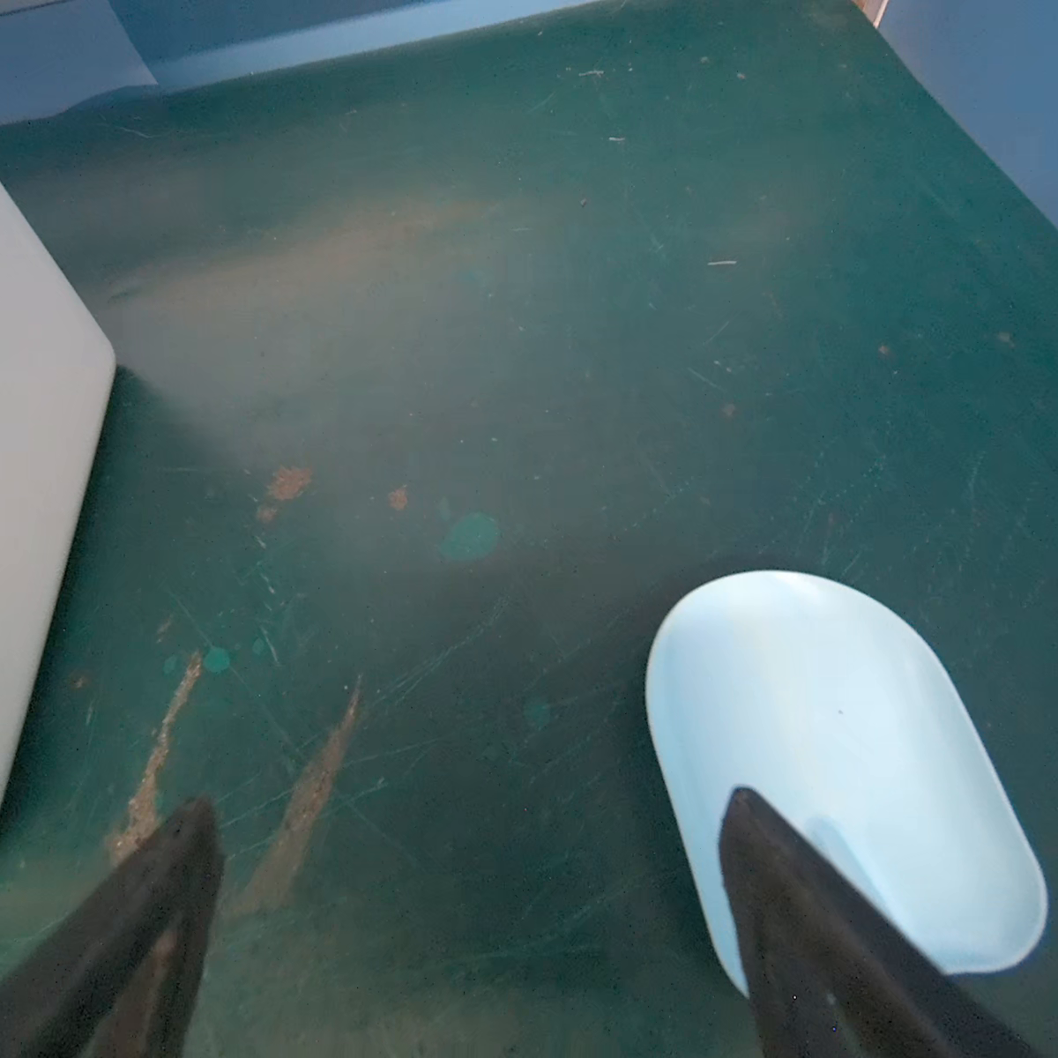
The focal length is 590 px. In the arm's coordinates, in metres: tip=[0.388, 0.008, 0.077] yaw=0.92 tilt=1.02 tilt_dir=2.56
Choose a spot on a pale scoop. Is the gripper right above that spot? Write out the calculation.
Pale scoop: at (833, 724)
Going straight down, the gripper lands at: (481, 842)
Offset right in the image ≈ 0.089 m
Offset up in the image ≈ 0.022 m
Image right, in the arm's axes = (cos(yaw), sin(yaw)) = (cos(0.92), sin(0.92)) = (0.606, 0.796)
Image up, in the arm's axes = (-sin(yaw), cos(yaw)) = (-0.796, 0.606)
Move = offset right × image right + offset up × image up = 0.089 × (0.606, 0.796) + 0.022 × (-0.796, 0.606) = (0.036, 0.084) m
Target = tip + move = (0.388, 0.008) + (0.036, 0.084) = (0.424, 0.092) m
Distance to move = √(0.036² + 0.084²) = 0.091 m
Lined up (within 0.02 m)? 0.091 ≥ 0.02, so no
